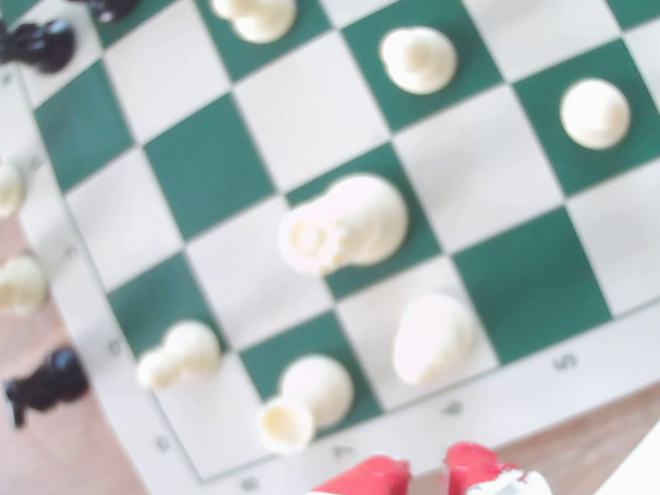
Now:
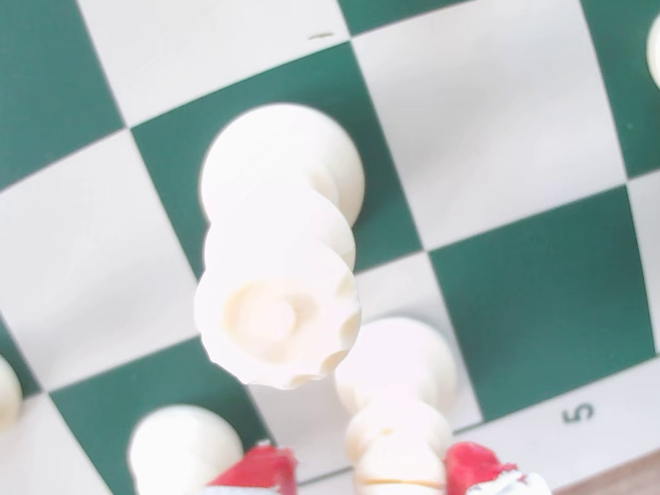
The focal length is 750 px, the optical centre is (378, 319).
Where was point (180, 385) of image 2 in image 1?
[315, 340]
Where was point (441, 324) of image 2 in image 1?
[462, 298]
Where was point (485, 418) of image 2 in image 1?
[499, 364]
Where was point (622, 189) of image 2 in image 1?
[562, 207]
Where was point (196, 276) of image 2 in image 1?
[322, 274]
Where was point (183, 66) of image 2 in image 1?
[307, 158]
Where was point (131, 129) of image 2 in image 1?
[284, 195]
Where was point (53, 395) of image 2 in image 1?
[240, 353]
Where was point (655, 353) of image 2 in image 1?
[612, 317]
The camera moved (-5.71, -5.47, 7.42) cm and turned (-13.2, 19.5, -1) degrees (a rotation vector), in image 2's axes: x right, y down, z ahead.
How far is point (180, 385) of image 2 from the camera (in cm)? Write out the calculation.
Match in image 1: (315, 340)
Lens distortion: too large to triangulate
Depth ≈ 12.6 cm
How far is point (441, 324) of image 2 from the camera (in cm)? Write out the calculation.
Match in image 1: (462, 298)
Lens distortion: small
Without the rotation = (462, 298) rotated by (13.2, -19.5, 1) degrees = (203, 116)
Parallax in x = 203 - 441 = -238 px
Pixels from centre = 203 - 378 = -175 px
Depth = (focal length * move right - pixels from centre * move ahead) / parallax = (750 * (-5.71) - (-175) * 7.42) / (-238) = (-4282.5 - (-1298.5)) / (-238) = -2984 / (-238) = 12.5 cm
